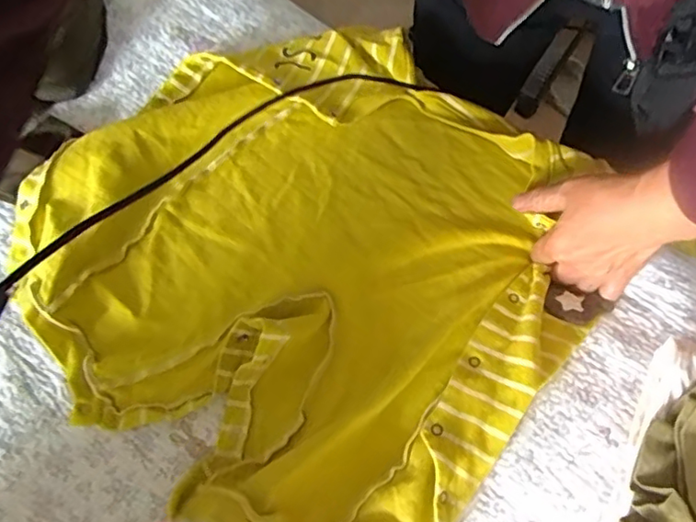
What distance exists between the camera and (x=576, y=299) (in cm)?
48.4

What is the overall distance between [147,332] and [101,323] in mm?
44

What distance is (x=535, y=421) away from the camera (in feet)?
1.457

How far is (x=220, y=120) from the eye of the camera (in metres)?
0.573

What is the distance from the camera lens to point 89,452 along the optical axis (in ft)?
1.497

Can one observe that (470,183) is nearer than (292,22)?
Yes

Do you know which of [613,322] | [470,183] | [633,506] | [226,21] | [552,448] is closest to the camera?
[633,506]

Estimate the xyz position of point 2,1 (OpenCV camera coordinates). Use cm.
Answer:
(-12.4, -9.3, 22.1)

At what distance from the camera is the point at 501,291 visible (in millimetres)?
491

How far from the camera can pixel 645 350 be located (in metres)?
0.470

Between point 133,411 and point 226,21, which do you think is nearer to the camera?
point 133,411

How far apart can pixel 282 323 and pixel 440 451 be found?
0.161 m

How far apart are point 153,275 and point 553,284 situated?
0.350 meters

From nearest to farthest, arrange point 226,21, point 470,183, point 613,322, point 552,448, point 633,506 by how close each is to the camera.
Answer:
1. point 633,506
2. point 552,448
3. point 613,322
4. point 470,183
5. point 226,21

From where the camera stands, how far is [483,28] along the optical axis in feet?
1.620

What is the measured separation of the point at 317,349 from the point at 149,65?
35.6 centimetres

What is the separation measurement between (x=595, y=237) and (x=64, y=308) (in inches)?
16.70

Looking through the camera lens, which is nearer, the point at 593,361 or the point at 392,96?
the point at 593,361

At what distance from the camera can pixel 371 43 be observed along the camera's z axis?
604mm

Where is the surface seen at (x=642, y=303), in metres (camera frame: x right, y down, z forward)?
(0.255, 0.038, 0.494)

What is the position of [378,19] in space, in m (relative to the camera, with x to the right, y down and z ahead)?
(0.076, -0.592, 1.495)

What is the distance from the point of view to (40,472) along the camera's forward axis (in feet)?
1.477

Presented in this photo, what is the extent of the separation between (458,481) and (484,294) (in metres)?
0.158
